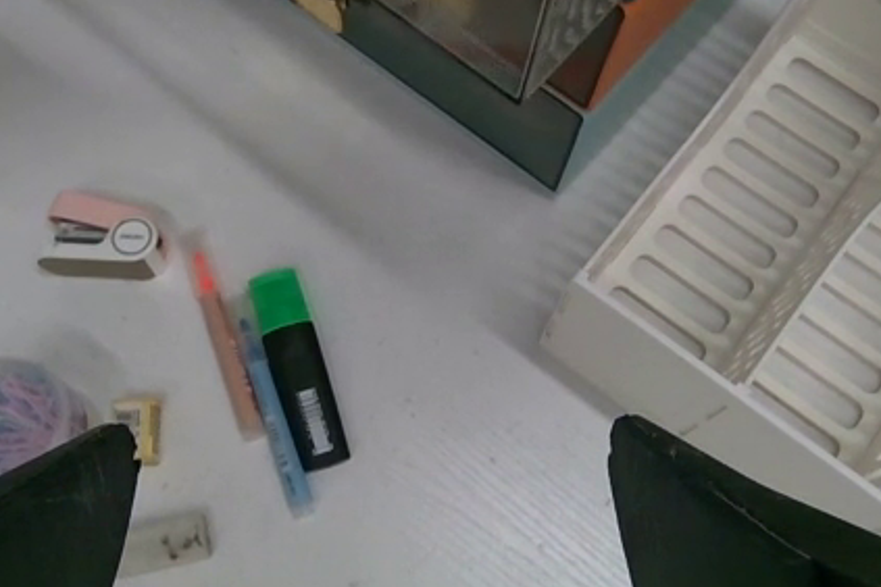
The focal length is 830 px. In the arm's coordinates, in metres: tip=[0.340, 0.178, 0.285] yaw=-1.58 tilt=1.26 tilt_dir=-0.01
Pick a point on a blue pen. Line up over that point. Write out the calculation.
Blue pen: at (259, 373)
Going straight down, the gripper lands at: (383, 581)
Error right in the image ≈ -0.063 m
Error up in the image ≈ 0.100 m
Image right, in the arm's axes = (cos(yaw), sin(yaw)) = (cos(-1.58), sin(-1.58)) = (-0.009, -1.000)
Image up, in the arm's axes = (-sin(yaw), cos(yaw)) = (1.000, -0.009)
Move = error right × image right + error up × image up = -0.063 × (-0.009, -1.000) + 0.100 × (1.000, -0.009) = (0.101, 0.062) m
New position = tip + move = (0.340, 0.178) + (0.101, 0.062) = (0.441, 0.240) m
Distance to move = √(0.101² + 0.062²) = 0.119 m
Lined up before the move (within 0.02 m)? 0.119 ≥ 0.02, so no
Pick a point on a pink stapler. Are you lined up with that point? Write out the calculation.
Pink stapler: at (107, 238)
Going straight down, the gripper lands at: (383, 581)
Error right in the image ≈ -0.142 m
Error up in the image ≈ 0.168 m
Image right, in the arm's axes = (cos(yaw), sin(yaw)) = (cos(-1.58), sin(-1.58)) = (-0.009, -1.000)
Image up, in the arm's axes = (-sin(yaw), cos(yaw)) = (1.000, -0.009)
Move = error right × image right + error up × image up = -0.142 × (-0.009, -1.000) + 0.168 × (1.000, -0.009) = (0.169, 0.140) m
New position = tip + move = (0.340, 0.178) + (0.169, 0.140) = (0.509, 0.318) m
Distance to move = √(0.169² + 0.140²) = 0.219 m
Lined up (within 0.02 m)? 0.219 ≥ 0.02, so no
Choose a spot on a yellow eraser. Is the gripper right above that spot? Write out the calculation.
Yellow eraser: at (134, 409)
Going straight down, the gripper lands at: (383, 581)
Error right in the image ≈ -0.123 m
Error up in the image ≈ 0.081 m
Image right, in the arm's axes = (cos(yaw), sin(yaw)) = (cos(-1.58), sin(-1.58)) = (-0.009, -1.000)
Image up, in the arm's axes = (-sin(yaw), cos(yaw)) = (1.000, -0.009)
Move = error right × image right + error up × image up = -0.123 × (-0.009, -1.000) + 0.081 × (1.000, -0.009) = (0.082, 0.122) m
New position = tip + move = (0.340, 0.178) + (0.082, 0.122) = (0.422, 0.300) m
Distance to move = √(0.082² + 0.122²) = 0.147 m
Lined up (within 0.02 m)? 0.147 ≥ 0.02, so no
